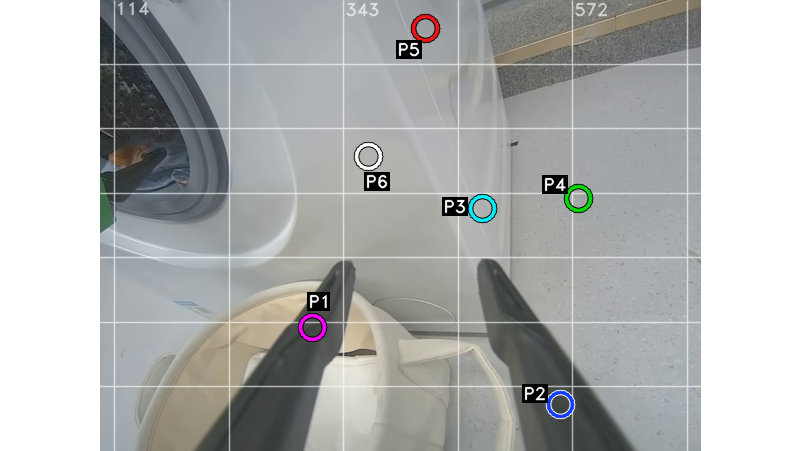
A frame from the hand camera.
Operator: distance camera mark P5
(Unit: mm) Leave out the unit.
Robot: 207
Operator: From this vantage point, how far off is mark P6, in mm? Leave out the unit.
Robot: 196
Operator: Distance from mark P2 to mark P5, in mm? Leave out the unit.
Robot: 226
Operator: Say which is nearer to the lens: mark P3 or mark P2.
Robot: mark P2
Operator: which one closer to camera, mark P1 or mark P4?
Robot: mark P1
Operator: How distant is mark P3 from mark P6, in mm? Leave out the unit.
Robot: 159
